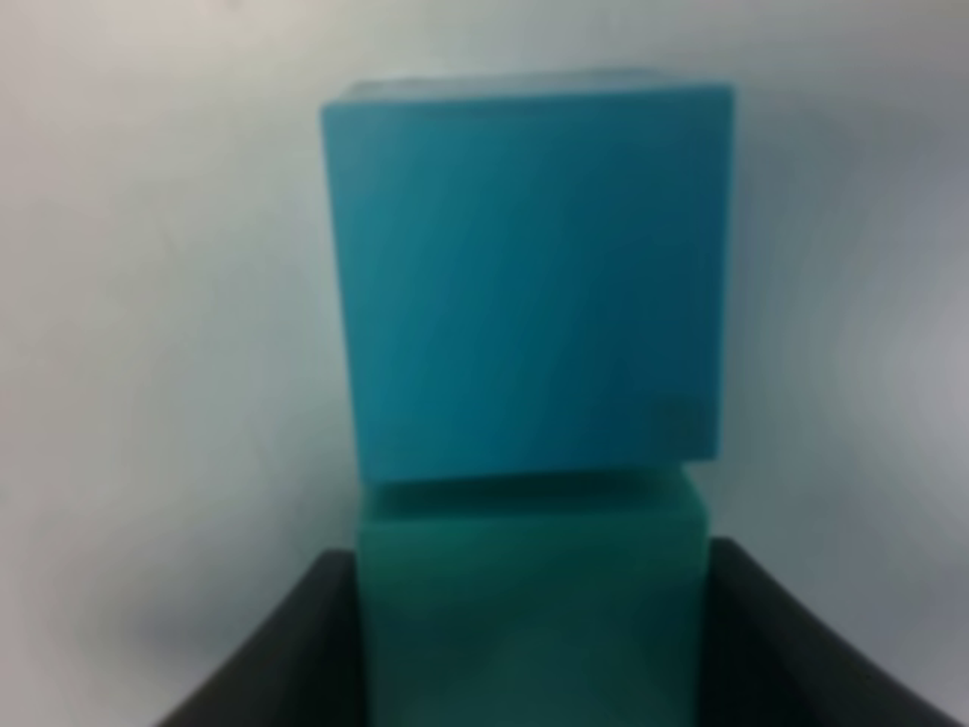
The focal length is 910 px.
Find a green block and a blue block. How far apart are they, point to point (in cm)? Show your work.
Green block: pixel (530, 608), depth ≈ 11.3 cm
Blue block: pixel (530, 279), depth ≈ 9.8 cm
Offset in the image plane ≈ 3.9 cm
Depth offset = 11.3 - 9.8 = 1.5 cm
Straight-line distance = sqrt(offset in the image plane^2 + depth offset^2) = sqrt(3.9^2 + 1.5^2) = 4.2 cm
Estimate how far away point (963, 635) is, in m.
0.09
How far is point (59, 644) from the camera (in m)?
0.14
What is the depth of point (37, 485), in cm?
13.5
